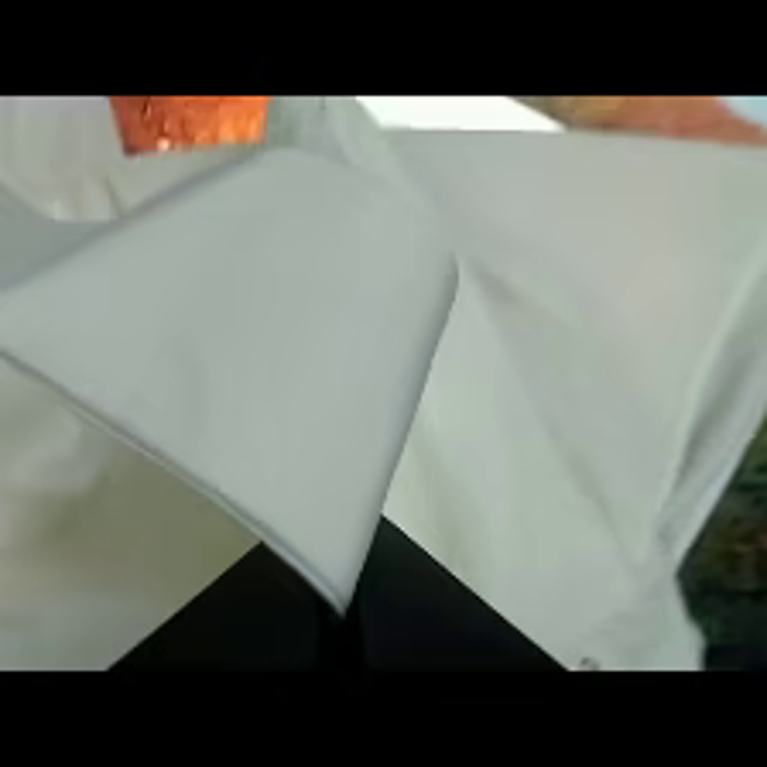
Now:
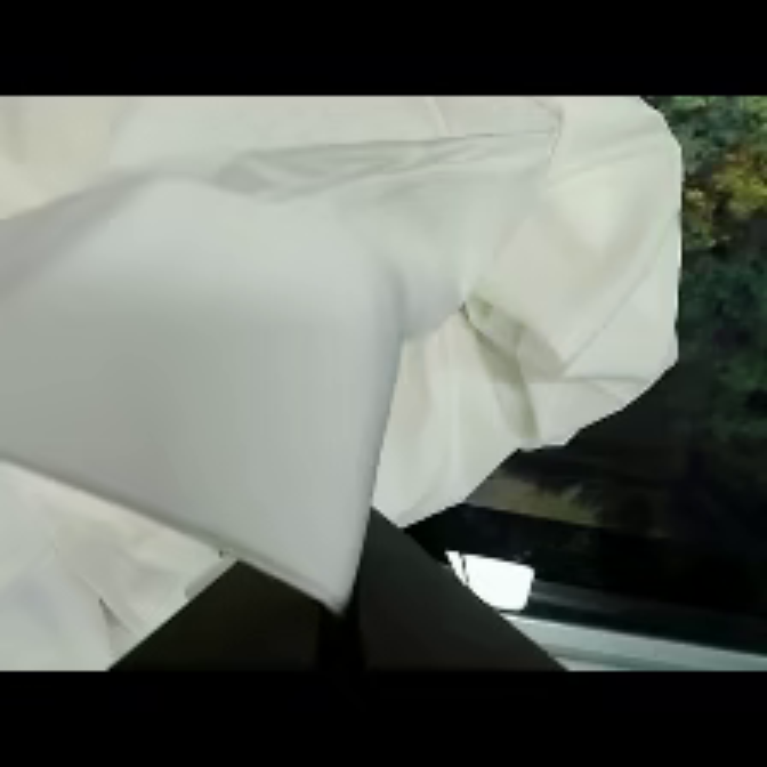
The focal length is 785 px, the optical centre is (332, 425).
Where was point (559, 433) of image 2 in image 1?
out of view
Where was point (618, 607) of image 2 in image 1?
out of view
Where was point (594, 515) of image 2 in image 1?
out of view
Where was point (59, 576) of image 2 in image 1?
out of view
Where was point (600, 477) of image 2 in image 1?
out of view
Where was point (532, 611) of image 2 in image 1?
out of view
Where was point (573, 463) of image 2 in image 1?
out of view
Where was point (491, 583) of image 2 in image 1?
out of view
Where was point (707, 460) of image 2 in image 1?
out of view
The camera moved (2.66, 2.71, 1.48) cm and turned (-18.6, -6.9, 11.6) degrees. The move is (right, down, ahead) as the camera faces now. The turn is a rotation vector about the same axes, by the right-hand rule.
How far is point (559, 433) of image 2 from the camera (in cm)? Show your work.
Match in image 1: out of view, so can't triangulate
Depth by eye ≈ 41.7 cm
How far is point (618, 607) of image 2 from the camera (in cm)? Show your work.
Match in image 1: out of view, so can't triangulate
Depth by eye ≈ 51.3 cm
